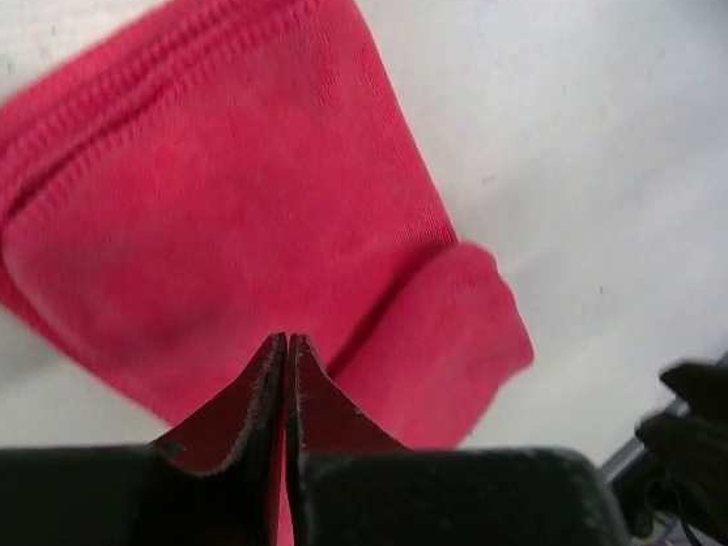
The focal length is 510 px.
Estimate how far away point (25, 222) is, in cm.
13.8
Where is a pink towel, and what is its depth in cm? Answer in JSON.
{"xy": [212, 186], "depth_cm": 16.8}
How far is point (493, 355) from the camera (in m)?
0.225
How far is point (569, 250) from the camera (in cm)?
30.0
